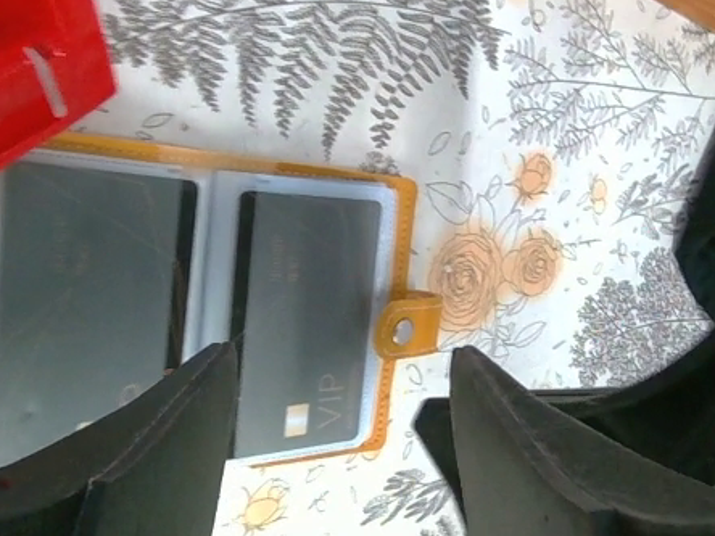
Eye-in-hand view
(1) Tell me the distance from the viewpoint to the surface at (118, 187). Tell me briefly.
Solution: It's roughly 188 millimeters from the lens.
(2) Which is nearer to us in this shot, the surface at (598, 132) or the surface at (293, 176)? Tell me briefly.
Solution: It looks like the surface at (293, 176) is nearer.
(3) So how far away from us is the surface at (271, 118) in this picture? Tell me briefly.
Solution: I'd say 225 millimeters.
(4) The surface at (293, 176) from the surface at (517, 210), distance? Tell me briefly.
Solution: That's roughly 116 millimeters.
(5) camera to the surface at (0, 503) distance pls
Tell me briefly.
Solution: The surface at (0, 503) sits about 68 millimeters away.
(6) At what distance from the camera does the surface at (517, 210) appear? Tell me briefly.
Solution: That's 294 millimeters.
